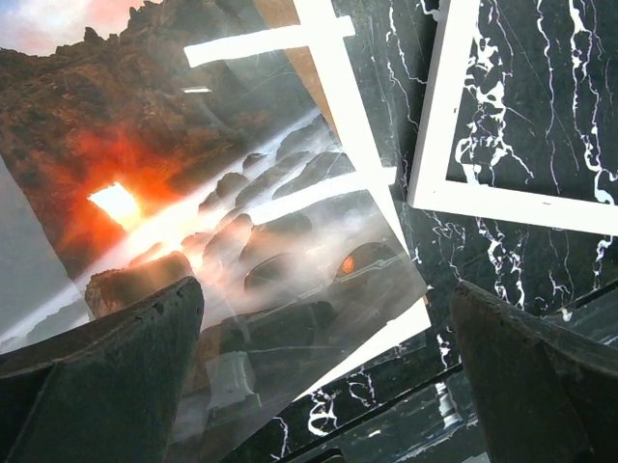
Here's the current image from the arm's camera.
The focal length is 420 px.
I want to know how far the point at (417,159) is from the camera. In inches, please. 12.8
Quick sanity check: the point at (454,410) more than 30 in out from the camera? Write 1 for yes and 0 for no. 0
is the point at (371,281) further away than 30 in from cam
Write 1 for yes and 0 for no. 0
